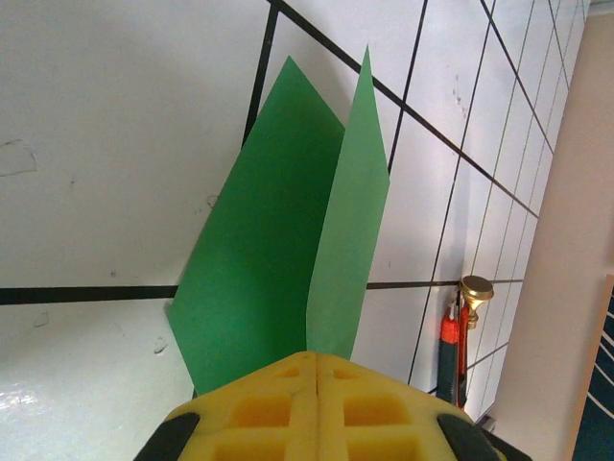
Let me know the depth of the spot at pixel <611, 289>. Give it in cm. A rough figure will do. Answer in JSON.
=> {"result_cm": 57}
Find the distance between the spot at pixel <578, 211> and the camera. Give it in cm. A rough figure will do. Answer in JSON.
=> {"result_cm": 60}
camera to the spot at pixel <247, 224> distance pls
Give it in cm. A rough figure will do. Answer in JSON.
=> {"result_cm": 14}
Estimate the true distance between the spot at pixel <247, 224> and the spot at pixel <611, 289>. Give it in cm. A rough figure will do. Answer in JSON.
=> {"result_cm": 66}
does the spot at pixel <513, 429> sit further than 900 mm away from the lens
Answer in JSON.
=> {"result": false}
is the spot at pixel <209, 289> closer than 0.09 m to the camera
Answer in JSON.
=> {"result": false}
